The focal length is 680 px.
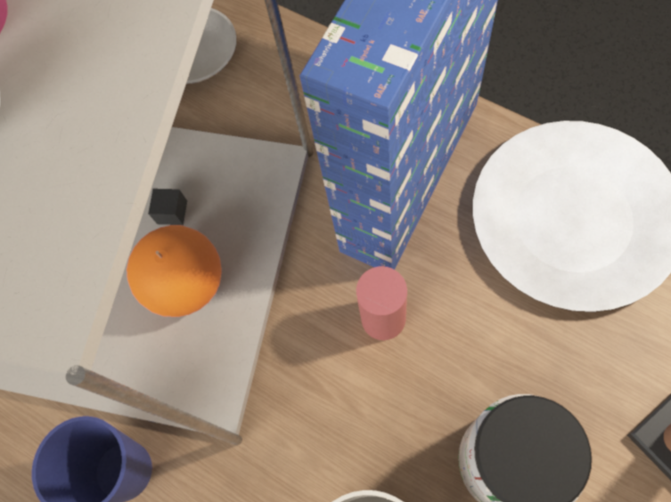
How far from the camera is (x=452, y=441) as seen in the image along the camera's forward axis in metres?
0.581

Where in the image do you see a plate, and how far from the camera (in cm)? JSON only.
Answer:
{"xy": [579, 215], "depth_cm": 63.7}

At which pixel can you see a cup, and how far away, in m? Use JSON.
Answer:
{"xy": [88, 467], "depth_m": 0.581}

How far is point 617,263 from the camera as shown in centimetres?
61.6

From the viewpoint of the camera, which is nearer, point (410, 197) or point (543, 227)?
point (410, 197)

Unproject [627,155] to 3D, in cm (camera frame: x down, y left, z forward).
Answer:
(-9.1, -27.7, 64.2)

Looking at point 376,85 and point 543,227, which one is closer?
point 376,85

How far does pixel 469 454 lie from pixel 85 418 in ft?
0.950

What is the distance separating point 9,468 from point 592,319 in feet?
1.750

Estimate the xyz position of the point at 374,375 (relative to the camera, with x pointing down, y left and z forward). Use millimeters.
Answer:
(110, -35, 606)

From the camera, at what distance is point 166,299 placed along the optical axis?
0.569 m

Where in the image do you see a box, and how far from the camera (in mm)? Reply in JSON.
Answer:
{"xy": [394, 102], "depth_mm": 375}

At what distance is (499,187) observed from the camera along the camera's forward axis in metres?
0.645

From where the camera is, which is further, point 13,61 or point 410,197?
point 410,197

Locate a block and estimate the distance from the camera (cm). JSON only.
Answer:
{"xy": [167, 206], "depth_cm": 63.8}

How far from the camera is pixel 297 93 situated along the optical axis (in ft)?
1.913

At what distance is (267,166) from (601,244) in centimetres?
32.5

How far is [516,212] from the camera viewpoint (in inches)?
25.34

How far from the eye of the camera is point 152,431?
605 mm

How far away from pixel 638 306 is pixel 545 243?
9.7 centimetres

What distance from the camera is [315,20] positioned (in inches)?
64.44
